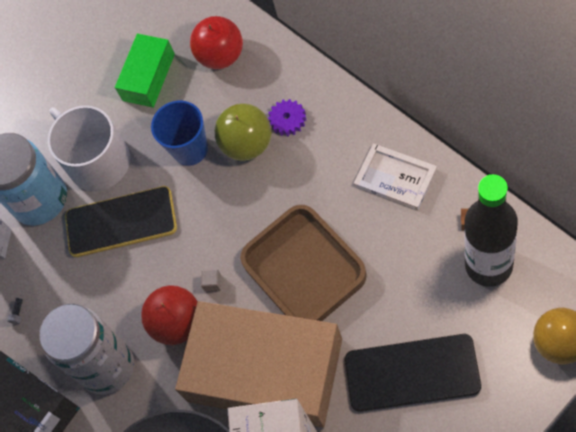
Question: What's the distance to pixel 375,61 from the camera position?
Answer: 2.12 m

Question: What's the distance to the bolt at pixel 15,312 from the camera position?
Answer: 1.42 m

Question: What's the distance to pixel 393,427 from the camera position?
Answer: 1.30 m

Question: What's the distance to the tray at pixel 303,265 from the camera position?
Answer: 1.40 m

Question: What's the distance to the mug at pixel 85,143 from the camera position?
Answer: 1.52 m

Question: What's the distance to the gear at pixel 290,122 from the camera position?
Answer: 1.47 m

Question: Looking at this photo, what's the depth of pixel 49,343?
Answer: 1.25 m

